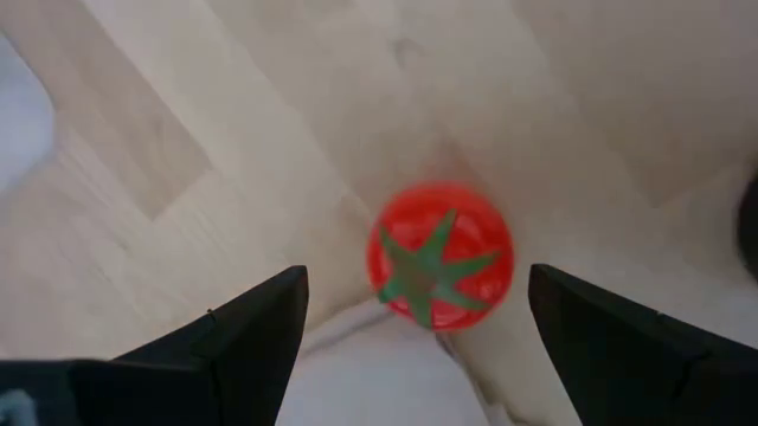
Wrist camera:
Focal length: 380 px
is it lined up with the small red tomato @ (441, 246) within 2 cm or not
(A) Yes
(B) No
A
Distance from the jaw tips to the small red tomato @ (441, 246) along the approach axis?
(A) 1.6 cm
(B) 3.4 cm
A
